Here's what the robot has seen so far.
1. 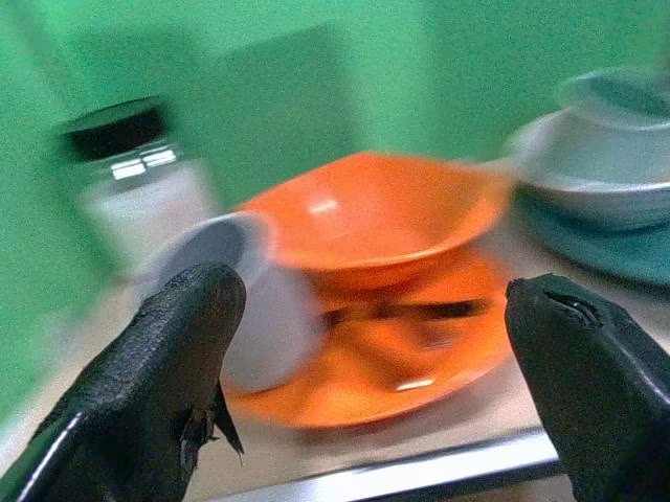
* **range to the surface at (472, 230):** 28.1 cm
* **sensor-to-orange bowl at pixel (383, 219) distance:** 38.4 cm
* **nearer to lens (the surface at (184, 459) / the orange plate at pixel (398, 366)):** the surface at (184, 459)
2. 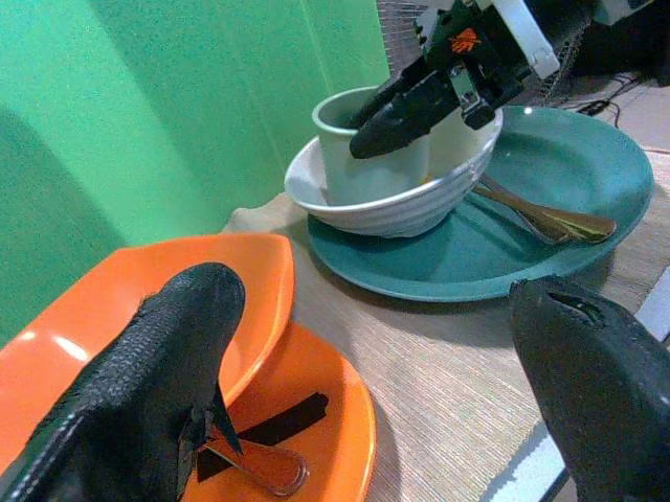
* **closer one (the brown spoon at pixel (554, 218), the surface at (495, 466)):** the surface at (495, 466)
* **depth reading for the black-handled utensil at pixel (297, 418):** 22.9 cm
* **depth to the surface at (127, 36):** 31.5 cm
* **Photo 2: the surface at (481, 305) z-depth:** 25.1 cm
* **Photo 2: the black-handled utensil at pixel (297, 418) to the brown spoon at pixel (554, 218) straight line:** 19.0 cm
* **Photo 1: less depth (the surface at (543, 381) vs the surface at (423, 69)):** the surface at (543, 381)
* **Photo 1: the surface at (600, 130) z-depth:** 28.4 cm
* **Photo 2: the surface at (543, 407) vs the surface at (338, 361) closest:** the surface at (543, 407)
